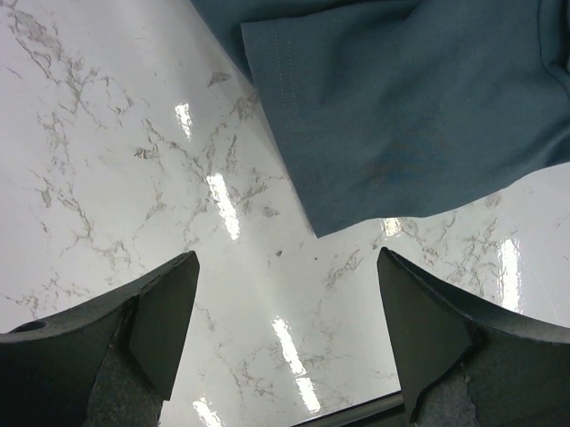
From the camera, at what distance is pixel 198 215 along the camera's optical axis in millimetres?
242

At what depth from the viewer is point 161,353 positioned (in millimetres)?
107

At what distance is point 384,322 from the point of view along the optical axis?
0.976ft

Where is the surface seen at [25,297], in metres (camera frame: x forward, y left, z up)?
(0.251, 0.184, -0.060)

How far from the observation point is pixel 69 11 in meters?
0.19

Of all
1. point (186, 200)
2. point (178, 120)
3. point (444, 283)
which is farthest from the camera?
point (186, 200)

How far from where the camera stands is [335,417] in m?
0.34

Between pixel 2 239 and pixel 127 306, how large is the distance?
20.5 cm

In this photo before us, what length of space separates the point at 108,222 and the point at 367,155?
17.4 cm

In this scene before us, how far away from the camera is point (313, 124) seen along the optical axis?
0.20 metres

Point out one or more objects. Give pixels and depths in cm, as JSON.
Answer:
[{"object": "t-shirt", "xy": [404, 114], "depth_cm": 21.5}]

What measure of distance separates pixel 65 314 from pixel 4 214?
7.55 inches

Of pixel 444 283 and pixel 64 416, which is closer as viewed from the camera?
pixel 64 416

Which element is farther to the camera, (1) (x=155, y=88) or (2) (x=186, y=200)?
(2) (x=186, y=200)

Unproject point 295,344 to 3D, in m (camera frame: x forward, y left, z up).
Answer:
(0.296, -0.008, -0.110)

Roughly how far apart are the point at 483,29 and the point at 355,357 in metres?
0.26

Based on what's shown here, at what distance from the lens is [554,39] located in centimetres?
18.7

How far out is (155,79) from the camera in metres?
0.21
